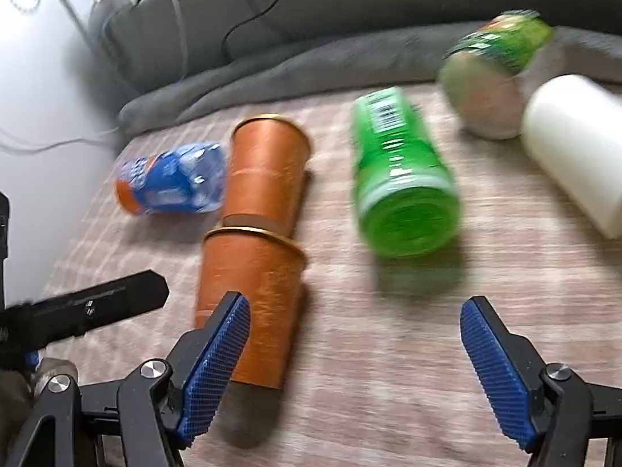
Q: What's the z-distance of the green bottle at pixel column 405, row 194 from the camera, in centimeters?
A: 18
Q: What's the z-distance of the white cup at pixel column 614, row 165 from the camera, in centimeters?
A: 15
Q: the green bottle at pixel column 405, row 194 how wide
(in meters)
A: 0.05
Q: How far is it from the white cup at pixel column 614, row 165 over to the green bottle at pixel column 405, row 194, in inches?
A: 5
